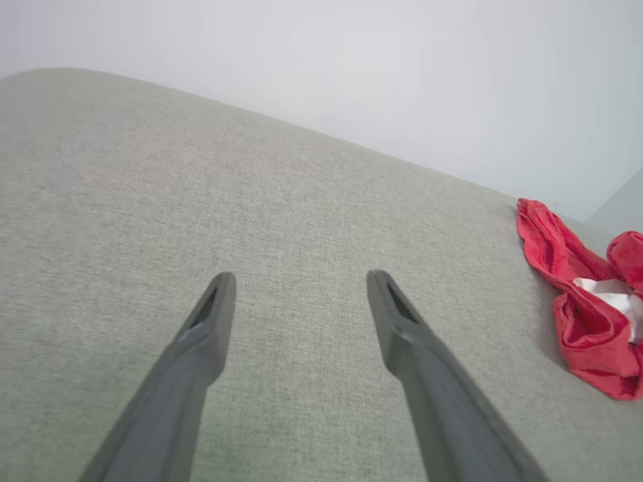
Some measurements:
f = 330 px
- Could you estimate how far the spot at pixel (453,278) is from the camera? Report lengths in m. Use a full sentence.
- The spot at pixel (453,278) appears at a camera distance of 0.268 meters.
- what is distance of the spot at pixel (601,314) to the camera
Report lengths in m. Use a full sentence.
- From the look of it, the spot at pixel (601,314) is 0.246 meters from the camera.
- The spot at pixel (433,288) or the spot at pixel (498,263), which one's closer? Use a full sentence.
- In the comparison between the spot at pixel (498,263) and the spot at pixel (433,288), the closer to the camera is the spot at pixel (433,288).
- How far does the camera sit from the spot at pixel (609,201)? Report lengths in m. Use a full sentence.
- The camera sees the spot at pixel (609,201) at a depth of 0.756 meters.
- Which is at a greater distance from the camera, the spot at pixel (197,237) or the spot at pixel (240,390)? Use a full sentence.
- Of the spot at pixel (197,237) and the spot at pixel (240,390), the more remote from the camera is the spot at pixel (197,237).
